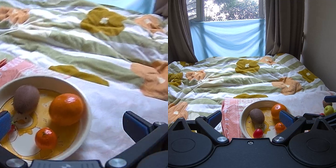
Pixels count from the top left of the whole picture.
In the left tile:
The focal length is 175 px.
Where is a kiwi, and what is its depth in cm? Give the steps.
Position in the image: (25, 99)
Edge pixels: (13, 96), (38, 102)
Size in pixels = √((38 - 13)² + (102 - 96)²) = 26 px
Real size ≈ 4.8 cm
Depth = focal length · real size / size in pixels = 175 · 4.8 / 26 = 32.3 cm
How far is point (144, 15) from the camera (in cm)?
108.5
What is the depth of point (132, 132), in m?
0.111
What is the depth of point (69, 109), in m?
0.284
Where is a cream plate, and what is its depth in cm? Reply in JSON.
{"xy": [84, 126], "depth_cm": 28.8}
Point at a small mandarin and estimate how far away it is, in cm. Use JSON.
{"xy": [46, 137], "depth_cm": 26.0}
